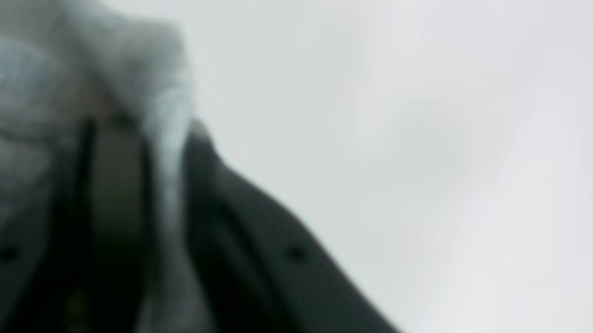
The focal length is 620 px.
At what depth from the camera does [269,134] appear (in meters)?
0.225

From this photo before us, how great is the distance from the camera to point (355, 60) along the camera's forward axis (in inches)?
9.56

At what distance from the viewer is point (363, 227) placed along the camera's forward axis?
232mm

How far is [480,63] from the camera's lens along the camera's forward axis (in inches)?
10.34

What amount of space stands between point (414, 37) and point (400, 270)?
0.088 meters

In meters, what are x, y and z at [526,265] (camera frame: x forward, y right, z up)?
(0.255, 0.082, -0.037)

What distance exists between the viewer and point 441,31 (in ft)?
0.848

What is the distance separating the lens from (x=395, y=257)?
0.771 ft

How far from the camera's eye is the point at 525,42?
272mm

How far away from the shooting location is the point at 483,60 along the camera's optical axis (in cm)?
26.3

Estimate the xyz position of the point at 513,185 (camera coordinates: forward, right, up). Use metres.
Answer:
(0.258, 0.078, -0.008)

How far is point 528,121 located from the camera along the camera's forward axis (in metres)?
0.266

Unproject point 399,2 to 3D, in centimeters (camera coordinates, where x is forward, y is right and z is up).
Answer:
(25.4, 3.7, 6.2)
